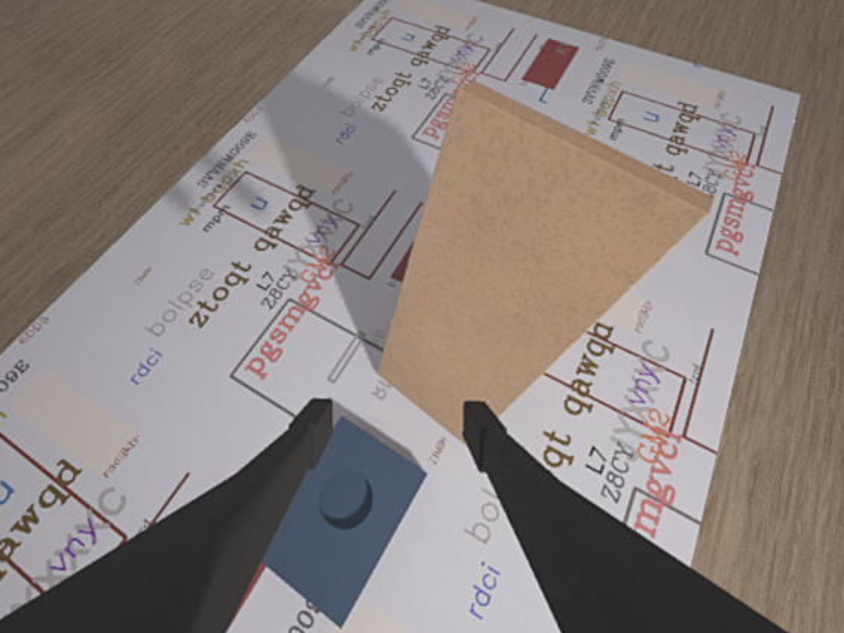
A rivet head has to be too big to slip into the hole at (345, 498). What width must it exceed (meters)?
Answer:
0.04
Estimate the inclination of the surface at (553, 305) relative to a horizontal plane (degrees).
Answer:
72
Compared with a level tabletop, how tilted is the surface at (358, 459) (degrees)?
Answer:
0
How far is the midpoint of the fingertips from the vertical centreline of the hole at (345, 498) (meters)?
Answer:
0.06
